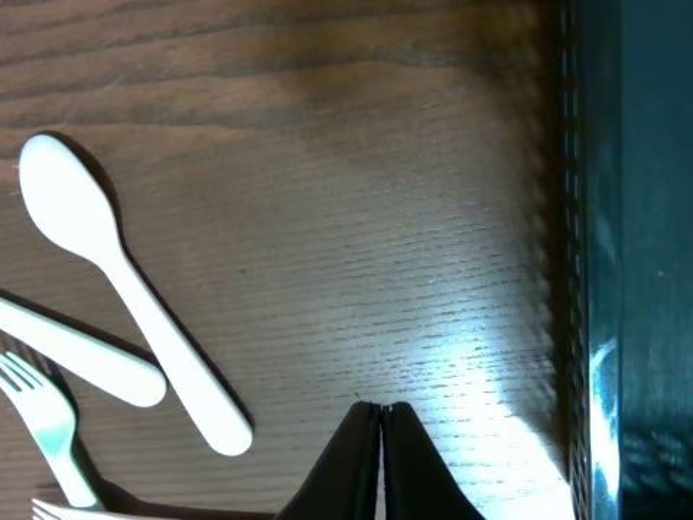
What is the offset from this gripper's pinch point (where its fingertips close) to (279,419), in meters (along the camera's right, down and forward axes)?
(-0.035, 0.040, 0.123)

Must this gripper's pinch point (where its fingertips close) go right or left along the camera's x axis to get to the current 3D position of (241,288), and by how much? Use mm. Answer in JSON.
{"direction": "left", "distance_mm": 49}

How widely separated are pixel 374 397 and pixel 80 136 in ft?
0.540

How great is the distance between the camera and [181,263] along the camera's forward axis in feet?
0.670

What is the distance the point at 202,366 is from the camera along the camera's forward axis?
21.4cm

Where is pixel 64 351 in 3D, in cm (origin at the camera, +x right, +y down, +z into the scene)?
(-12.8, 4.2, 21.9)

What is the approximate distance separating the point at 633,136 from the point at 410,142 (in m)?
0.078

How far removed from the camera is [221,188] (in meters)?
0.193

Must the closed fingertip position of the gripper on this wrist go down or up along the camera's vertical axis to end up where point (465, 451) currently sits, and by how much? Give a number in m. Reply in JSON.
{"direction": "down", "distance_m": 0.053}

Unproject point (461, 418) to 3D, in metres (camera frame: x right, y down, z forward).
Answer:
(0.051, 0.070, 0.205)

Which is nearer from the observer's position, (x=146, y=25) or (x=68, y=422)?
(x=146, y=25)

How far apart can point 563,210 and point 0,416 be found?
280 millimetres

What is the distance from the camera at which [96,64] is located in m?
0.186

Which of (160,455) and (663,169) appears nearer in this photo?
(663,169)

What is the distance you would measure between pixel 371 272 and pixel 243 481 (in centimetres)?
12.6

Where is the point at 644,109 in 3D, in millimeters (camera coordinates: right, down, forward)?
(102, -52, 154)

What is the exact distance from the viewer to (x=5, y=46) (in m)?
0.190

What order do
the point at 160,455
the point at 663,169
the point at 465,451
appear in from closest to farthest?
1. the point at 663,169
2. the point at 465,451
3. the point at 160,455

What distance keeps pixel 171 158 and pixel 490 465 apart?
0.192 m

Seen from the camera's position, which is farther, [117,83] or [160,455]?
[160,455]

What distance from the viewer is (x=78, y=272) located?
0.212 meters

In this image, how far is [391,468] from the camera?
0.067 metres

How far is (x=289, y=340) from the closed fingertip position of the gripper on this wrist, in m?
0.116

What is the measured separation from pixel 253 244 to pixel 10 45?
121 millimetres

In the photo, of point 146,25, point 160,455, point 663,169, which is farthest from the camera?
point 160,455

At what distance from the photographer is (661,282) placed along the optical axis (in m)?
0.165

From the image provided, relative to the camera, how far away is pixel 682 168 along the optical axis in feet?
0.510
